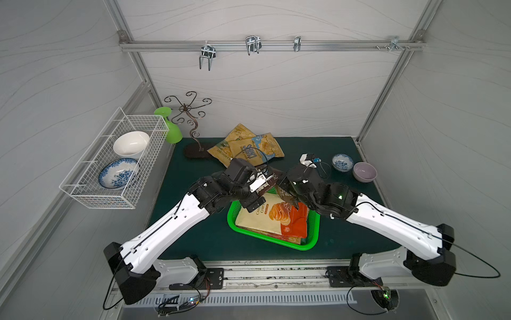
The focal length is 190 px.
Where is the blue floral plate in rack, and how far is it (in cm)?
(115, 174), 65.8 cm
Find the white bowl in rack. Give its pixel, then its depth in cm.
(132, 143), 73.0 cm
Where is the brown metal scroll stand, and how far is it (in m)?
(194, 151), 1.150 m
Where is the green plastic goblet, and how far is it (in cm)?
(174, 135), 97.7 cm
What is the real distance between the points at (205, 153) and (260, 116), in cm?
39.6
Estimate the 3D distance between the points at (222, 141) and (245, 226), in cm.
57.6
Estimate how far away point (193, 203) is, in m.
0.447
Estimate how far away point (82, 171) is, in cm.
58.9
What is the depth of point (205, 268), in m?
0.678
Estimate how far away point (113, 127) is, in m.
0.724
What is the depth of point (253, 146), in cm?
118.9
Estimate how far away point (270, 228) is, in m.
0.809
